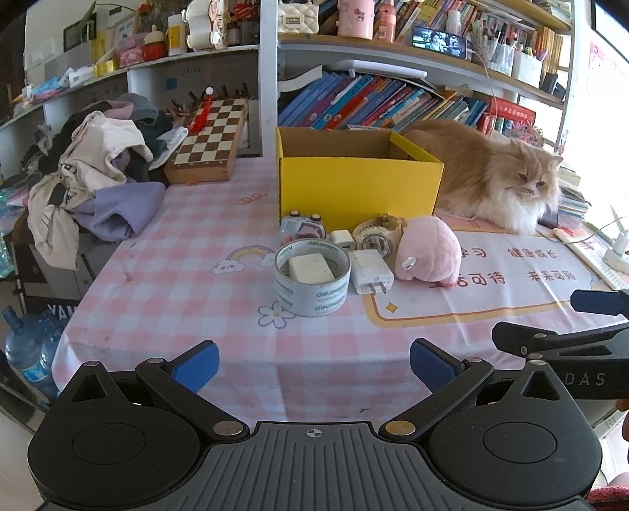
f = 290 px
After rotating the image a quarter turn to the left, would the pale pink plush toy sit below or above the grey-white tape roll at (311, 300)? above
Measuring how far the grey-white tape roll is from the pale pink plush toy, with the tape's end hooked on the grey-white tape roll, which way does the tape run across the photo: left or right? right
